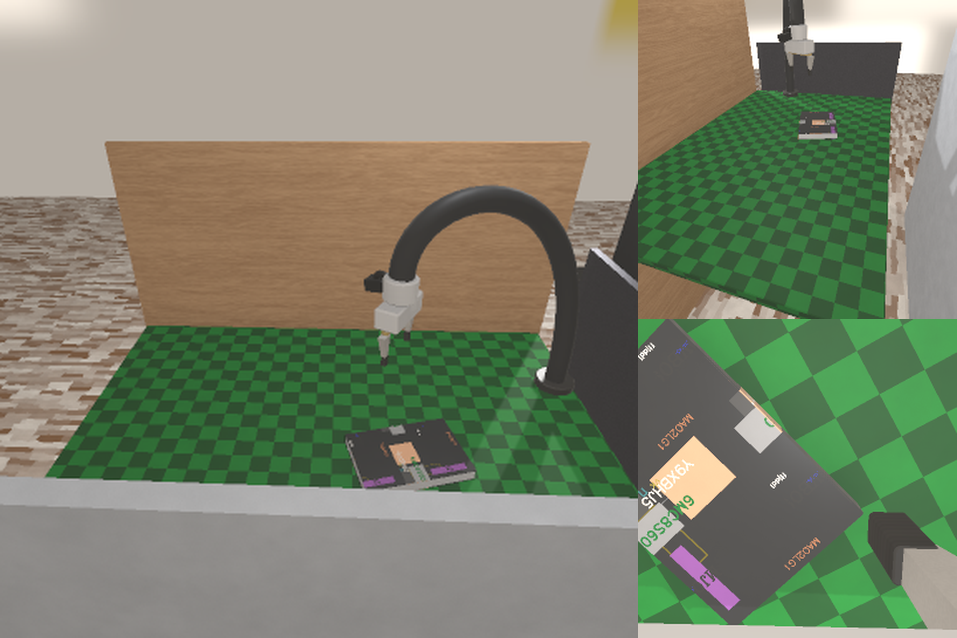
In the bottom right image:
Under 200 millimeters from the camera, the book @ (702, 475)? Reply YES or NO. NO
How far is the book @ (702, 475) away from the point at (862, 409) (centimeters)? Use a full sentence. From the book @ (702, 475) to the point at (862, 409) it is 14.5 centimeters.
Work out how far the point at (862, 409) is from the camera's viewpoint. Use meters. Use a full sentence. From the viewpoint of this photo, the point at (862, 409) is 0.345 meters away.
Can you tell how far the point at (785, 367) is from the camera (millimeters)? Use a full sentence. The depth of the point at (785, 367) is 327 millimeters.
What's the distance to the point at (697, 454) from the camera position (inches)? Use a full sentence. The point at (697, 454) lies at roughly 12.6 inches from the camera.
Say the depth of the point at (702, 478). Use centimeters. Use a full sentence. The depth of the point at (702, 478) is 32.6 centimeters.
